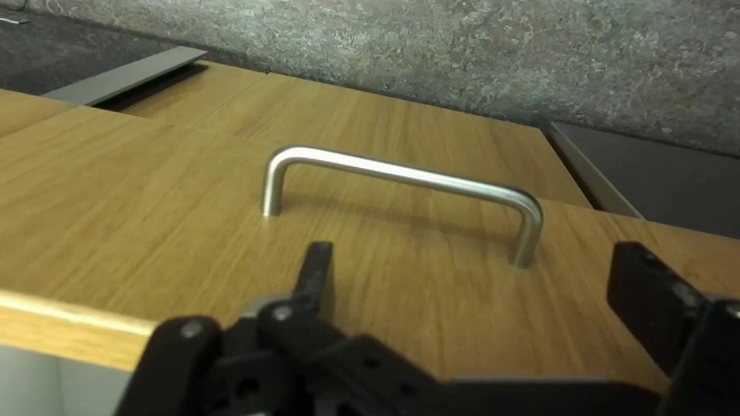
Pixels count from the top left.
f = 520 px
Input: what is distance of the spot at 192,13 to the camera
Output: Roughly 0.921 m
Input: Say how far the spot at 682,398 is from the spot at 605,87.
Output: Roughly 0.953 m
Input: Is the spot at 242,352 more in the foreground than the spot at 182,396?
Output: No
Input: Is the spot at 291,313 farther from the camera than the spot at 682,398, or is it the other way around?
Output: The spot at 291,313
